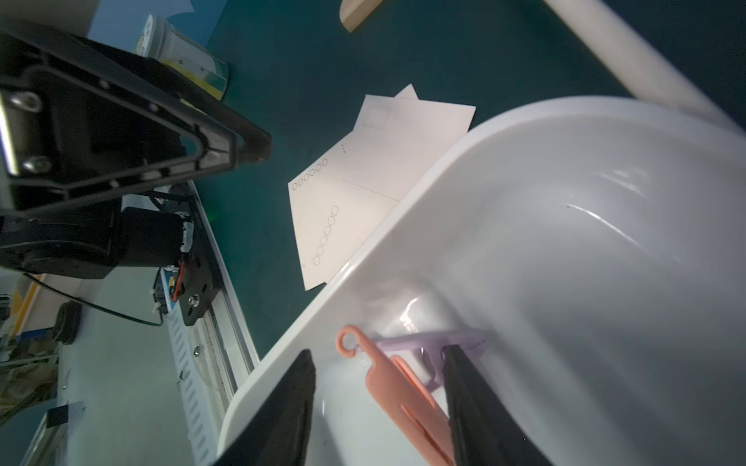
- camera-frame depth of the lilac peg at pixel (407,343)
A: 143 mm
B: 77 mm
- A: 143 mm
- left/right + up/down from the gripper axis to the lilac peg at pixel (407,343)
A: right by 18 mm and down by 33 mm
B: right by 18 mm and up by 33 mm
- A: right by 18 mm and down by 33 mm
